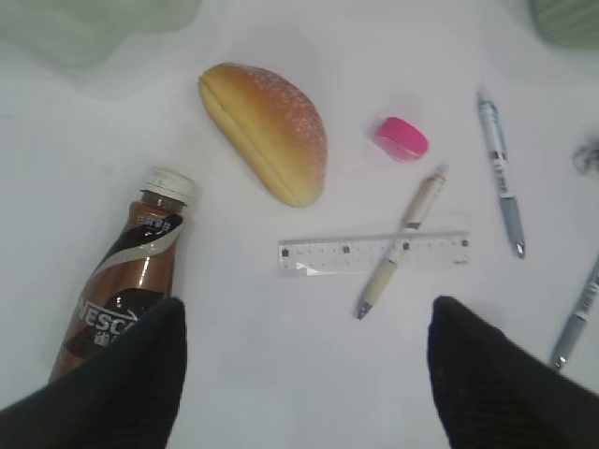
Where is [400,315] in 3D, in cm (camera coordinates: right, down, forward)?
(8.4, 8.9, 38.8)

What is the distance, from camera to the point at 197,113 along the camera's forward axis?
13.79 inches

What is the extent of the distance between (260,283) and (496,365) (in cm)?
28.7

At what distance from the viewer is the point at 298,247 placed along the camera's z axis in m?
0.367

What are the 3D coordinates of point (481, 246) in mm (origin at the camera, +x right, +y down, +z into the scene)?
(158, 32, 403)

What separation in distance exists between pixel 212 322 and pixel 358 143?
184 mm

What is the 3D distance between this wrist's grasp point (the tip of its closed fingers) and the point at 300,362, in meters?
0.267

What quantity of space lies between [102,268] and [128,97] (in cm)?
12.7

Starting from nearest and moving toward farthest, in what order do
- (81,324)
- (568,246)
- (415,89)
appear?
(81,324) < (415,89) < (568,246)

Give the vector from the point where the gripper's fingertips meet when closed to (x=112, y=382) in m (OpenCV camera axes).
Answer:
(-0.034, -0.002, -0.041)

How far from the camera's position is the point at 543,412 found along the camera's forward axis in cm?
7.0

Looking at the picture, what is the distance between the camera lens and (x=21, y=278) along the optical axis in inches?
12.85

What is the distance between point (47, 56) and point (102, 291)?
0.172m

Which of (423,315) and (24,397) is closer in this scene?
(24,397)

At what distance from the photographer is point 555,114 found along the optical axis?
1.369 feet

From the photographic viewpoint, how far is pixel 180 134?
34.8 cm

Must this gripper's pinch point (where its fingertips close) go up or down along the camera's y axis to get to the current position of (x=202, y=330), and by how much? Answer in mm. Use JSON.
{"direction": "down", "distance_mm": 61}

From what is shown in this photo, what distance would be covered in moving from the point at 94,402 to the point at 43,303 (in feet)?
0.984

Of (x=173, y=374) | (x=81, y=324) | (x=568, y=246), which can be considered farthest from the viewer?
(x=568, y=246)

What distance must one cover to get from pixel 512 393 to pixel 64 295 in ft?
1.077

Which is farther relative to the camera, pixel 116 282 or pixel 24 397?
pixel 24 397

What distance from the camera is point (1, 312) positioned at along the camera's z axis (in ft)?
1.065

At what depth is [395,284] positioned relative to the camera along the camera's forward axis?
38.6 centimetres

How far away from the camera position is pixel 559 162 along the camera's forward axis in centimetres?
41.8

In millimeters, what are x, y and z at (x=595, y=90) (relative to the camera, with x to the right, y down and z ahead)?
(271, -109, 426)

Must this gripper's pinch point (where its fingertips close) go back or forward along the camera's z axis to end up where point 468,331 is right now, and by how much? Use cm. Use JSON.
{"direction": "back", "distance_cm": 2.3}

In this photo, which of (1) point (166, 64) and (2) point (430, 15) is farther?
(2) point (430, 15)
